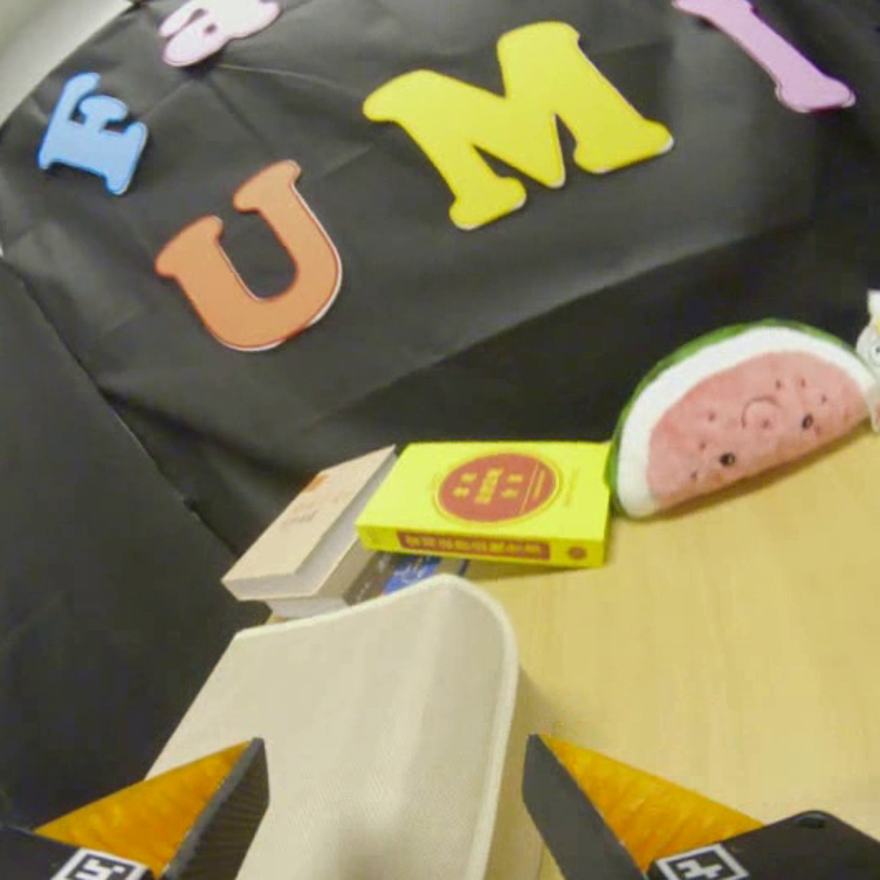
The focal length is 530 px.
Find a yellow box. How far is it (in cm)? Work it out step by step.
Location: (492, 500)
Endpoints: (366, 504), (609, 504)
Apparent span = 609 − 366 = 243 px
Actual span ≈ 26.3 cm
Distance = focal length × actual span / apparent span = 530 × 26.3 / 243 = 57.4 cm
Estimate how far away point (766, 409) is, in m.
0.403
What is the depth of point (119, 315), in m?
0.846
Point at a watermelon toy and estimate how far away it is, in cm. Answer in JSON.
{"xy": [763, 387], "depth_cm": 40.1}
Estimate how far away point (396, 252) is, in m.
0.691
